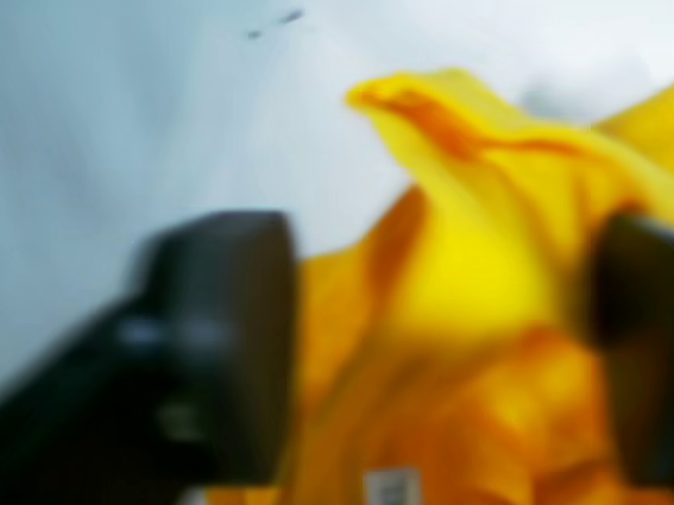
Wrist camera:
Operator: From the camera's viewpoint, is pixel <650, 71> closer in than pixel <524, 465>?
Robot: No.
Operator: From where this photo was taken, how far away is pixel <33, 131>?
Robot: 28.1 cm.
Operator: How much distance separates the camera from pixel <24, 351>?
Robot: 25.3 cm.
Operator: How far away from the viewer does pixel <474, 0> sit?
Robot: 23.8 cm.
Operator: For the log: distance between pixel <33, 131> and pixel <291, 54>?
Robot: 10.8 cm.
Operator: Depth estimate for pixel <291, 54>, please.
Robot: 25.5 cm.
